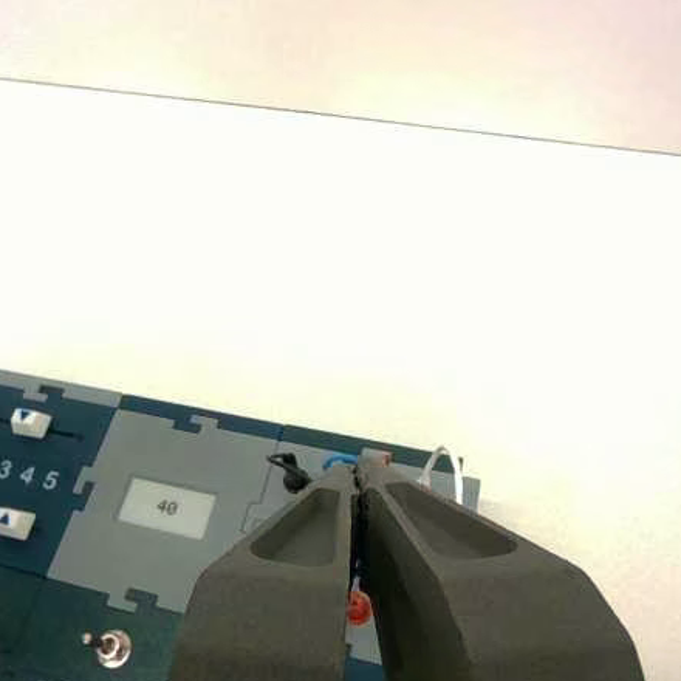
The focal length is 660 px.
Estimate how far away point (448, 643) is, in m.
0.08
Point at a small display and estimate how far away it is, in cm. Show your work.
Location: (167, 508)
Edge pixels: (126, 497), (210, 519)
Size in the image = √((210 − 126)² + (519 − 497)²) = 87 px
Actual size ≈ 4.9 cm
Depth = focal length × actual size ÷ size in the image = 660 × 4.9 ÷ 87 = 37.2 cm
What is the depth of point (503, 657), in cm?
7.0
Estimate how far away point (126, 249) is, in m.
0.46
